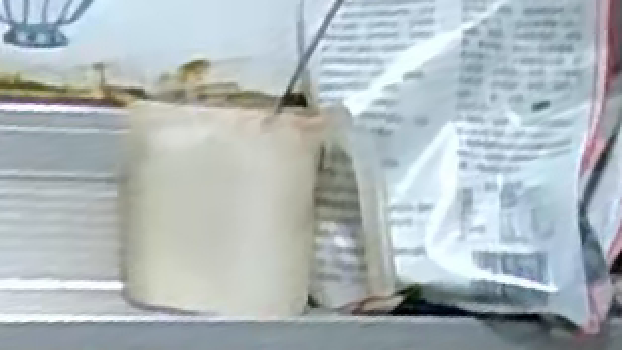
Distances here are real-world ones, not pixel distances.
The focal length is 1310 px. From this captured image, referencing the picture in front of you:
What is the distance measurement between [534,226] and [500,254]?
0.064ft

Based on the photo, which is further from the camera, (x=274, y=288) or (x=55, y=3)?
(x=55, y=3)

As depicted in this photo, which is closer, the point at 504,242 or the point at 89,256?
the point at 504,242

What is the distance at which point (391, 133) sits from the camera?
59.8 centimetres

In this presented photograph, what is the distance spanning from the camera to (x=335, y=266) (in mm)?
591

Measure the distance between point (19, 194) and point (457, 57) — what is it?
0.733 ft

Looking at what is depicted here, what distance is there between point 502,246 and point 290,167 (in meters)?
0.10

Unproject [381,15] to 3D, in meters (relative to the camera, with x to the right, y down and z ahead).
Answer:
(0.033, -0.075, 0.621)

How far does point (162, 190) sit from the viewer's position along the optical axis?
585 mm

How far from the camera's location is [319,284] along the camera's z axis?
59.4 cm

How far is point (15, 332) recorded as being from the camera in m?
0.61

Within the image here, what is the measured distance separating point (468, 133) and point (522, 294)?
8.4 centimetres

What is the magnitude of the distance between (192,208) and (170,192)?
0.046ft

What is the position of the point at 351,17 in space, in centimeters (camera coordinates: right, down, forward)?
(1.9, -7.4, 62.1)

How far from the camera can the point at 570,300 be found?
1.848 ft

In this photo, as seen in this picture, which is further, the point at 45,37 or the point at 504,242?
the point at 45,37

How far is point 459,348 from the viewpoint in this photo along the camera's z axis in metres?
0.59

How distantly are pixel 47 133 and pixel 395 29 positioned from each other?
17.5cm

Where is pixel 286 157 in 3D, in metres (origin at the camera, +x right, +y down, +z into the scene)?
(-0.010, -0.007, 0.565)

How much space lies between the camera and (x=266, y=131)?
55.9 cm

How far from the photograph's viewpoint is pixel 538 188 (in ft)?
1.92
